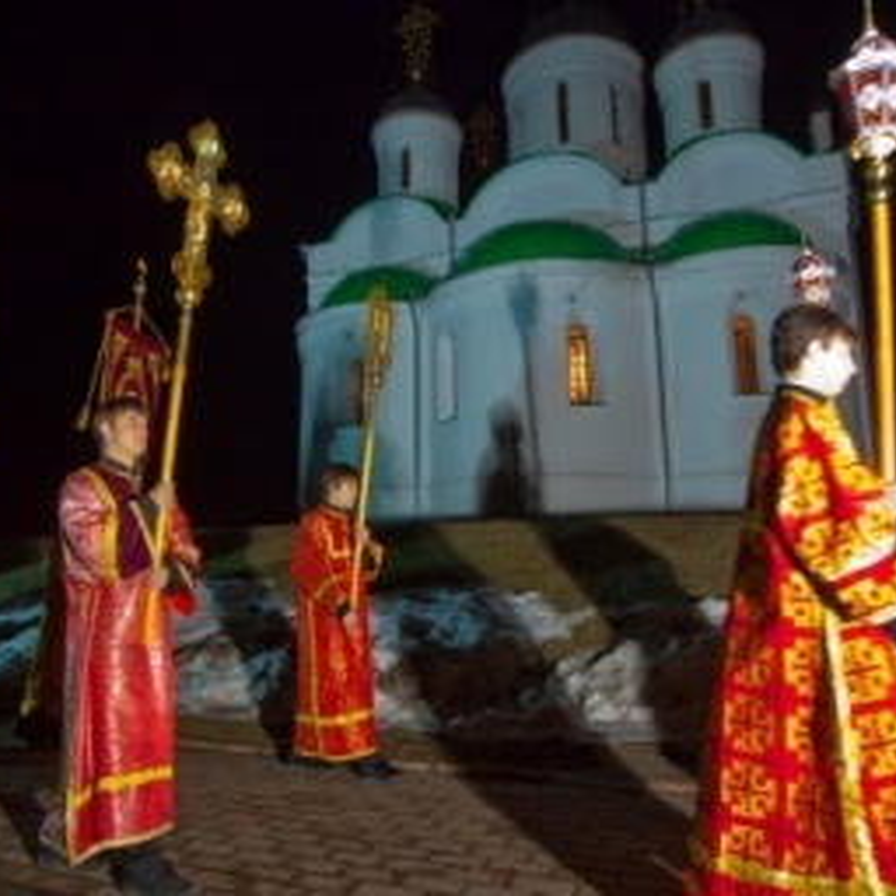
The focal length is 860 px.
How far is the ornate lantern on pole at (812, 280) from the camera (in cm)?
516.0
